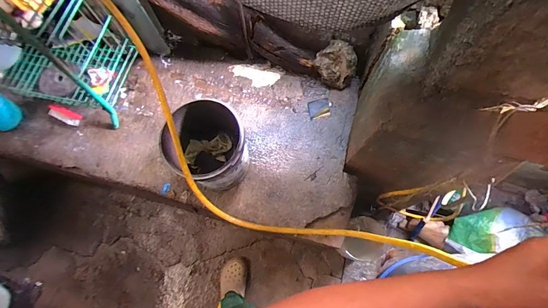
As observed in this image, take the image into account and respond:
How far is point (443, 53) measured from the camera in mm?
625

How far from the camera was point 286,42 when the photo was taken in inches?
40.62

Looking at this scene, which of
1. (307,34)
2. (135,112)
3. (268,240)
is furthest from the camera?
(268,240)

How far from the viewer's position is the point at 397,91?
708 mm

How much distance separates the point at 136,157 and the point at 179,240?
0.603 meters

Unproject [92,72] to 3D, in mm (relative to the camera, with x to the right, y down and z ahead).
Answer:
(-627, -283, 1058)

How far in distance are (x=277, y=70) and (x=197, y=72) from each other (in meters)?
0.309

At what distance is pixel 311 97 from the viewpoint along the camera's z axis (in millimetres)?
1101

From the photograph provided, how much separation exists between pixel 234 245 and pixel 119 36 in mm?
1007

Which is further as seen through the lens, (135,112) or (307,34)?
(135,112)

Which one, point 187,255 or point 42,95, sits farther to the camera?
point 187,255

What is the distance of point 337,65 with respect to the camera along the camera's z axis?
102.9 centimetres

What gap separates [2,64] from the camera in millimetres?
1242

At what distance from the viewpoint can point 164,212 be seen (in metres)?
1.566

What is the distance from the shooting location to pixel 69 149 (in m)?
1.178

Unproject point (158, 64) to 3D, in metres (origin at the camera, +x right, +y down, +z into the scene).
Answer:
(-0.440, -0.341, 1.167)

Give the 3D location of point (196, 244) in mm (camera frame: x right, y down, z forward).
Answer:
(-388, 452, 1523)

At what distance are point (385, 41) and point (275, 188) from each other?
550 millimetres

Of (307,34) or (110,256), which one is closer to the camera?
(307,34)

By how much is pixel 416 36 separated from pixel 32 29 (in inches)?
37.99

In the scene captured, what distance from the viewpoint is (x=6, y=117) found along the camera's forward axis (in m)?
1.186

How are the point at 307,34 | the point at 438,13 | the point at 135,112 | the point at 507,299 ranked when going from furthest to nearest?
the point at 135,112 → the point at 307,34 → the point at 438,13 → the point at 507,299

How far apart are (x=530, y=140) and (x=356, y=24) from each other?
38.6 cm
